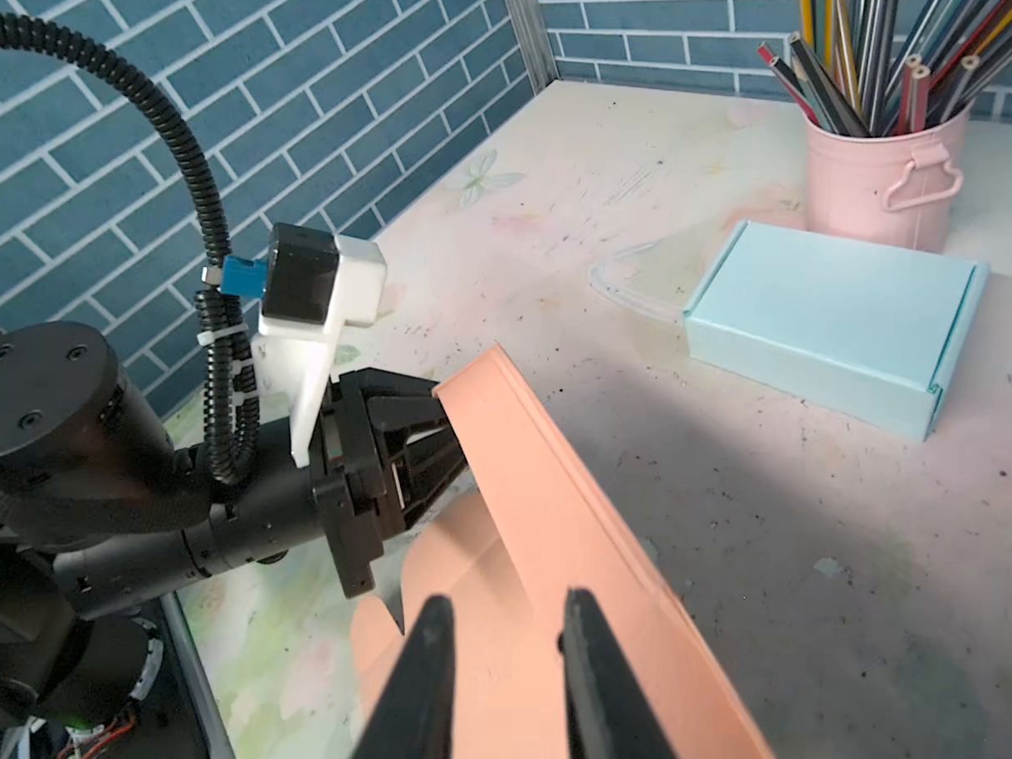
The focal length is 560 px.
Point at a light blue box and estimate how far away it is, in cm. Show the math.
Position in the image: (838, 319)
Edge pixels: (799, 396), (855, 241)
Apparent span = √((855 − 799)² + (396 − 241)²) = 165 px
Actual span ≈ 11.1 cm
Distance = focal length × actual span ÷ apparent span = 560 × 11.1 ÷ 165 = 37.7 cm
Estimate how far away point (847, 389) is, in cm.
34.6
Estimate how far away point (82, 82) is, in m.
0.535
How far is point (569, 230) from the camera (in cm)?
58.9
